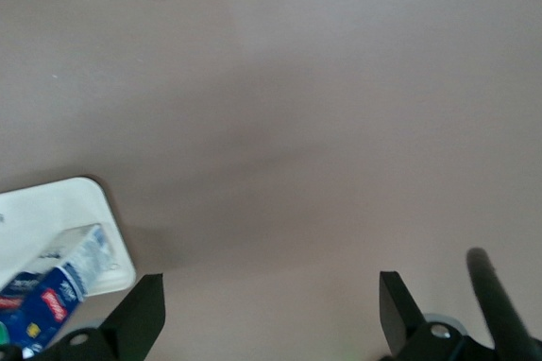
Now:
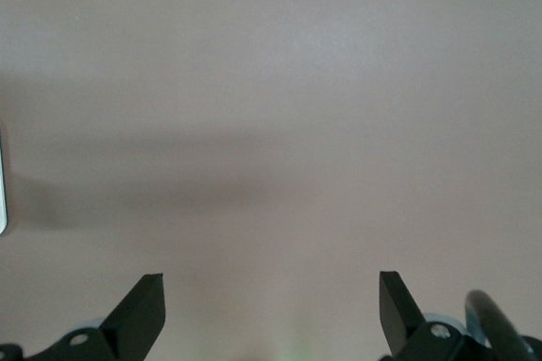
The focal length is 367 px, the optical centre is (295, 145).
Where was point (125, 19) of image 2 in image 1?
[187, 47]
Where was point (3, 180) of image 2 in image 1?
[120, 233]
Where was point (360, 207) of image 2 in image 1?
[480, 180]
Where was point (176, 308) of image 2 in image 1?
[308, 314]
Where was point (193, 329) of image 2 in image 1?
[329, 330]
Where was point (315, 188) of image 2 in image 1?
[427, 172]
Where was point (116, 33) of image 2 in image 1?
[182, 64]
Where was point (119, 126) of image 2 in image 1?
[211, 157]
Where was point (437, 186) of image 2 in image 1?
out of view
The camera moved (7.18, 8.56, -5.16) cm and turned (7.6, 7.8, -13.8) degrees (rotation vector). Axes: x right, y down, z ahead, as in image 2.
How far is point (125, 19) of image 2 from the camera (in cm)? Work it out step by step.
Same point in image 1: (187, 47)
Lens distortion: small
Corrected for the turn = (187, 47) rotated by (-7.6, -7.8, 13.8) degrees = (157, 65)
Shift in y = 65 - 19 = 46 px
Pixels from centre = 65 - 145 = -80 px
Depth = (focal length * move down - pixels from centre * move ahead) / shift = (367 * 8.56 - (-80) * (-5.16)) / 46 = (3141.52 - 412.8) / 46 = 2728.72 / 46 = 59.3 cm
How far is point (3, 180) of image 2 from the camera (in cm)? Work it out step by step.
Same point in image 1: (120, 233)
Lens distortion: small
Corrected for the turn = (120, 233) rotated by (-7.6, -7.8, 13.8) degrees = (22, 239)
Shift in y = 239 - 180 = 59 px
Pixels from centre = 239 - 145 = 94 px
Depth = (focal length * move down - pixels from centre * move ahead) / shift = (367 * 8.56 - 94 * (-5.16)) / 59 = (3141.52 - (-485.04)) / 59 = 3626.56 / 59 = 61.5 cm
